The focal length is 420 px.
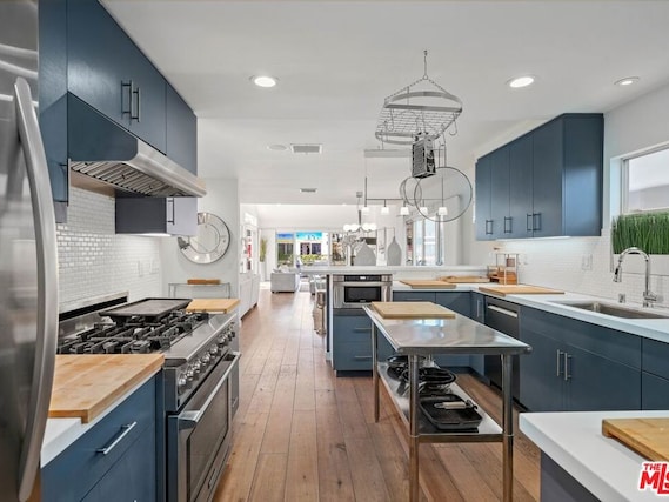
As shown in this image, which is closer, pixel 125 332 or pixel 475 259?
pixel 125 332

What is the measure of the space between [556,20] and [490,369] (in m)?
2.93

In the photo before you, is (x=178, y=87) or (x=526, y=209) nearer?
(x=178, y=87)

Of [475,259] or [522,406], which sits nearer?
[522,406]

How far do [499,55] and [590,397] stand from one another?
6.62 ft

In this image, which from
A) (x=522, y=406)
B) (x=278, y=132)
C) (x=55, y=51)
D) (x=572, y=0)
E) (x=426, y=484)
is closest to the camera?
(x=55, y=51)

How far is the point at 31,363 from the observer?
0.72 m

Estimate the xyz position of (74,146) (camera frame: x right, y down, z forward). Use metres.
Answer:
(-0.99, -0.40, 1.57)

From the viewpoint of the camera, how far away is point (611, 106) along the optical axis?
10.5 feet

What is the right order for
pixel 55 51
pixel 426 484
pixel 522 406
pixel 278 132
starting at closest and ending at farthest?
1. pixel 55 51
2. pixel 426 484
3. pixel 522 406
4. pixel 278 132

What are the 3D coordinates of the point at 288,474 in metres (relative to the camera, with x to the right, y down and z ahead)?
(-0.27, 1.29, 2.42)

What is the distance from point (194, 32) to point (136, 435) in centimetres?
177

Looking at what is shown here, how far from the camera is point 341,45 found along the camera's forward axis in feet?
6.99

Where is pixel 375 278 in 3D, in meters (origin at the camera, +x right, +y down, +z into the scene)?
(0.42, 0.28, 4.31)

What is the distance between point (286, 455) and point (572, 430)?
212cm

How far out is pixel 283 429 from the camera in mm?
3008

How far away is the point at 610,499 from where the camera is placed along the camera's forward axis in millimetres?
678

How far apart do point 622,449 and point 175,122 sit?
2807 millimetres

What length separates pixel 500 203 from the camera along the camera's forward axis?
4.38m

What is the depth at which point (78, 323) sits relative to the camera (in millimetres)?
2111

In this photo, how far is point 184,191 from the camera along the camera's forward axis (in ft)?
7.58

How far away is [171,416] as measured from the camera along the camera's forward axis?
1587 millimetres

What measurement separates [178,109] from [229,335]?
5.08 feet
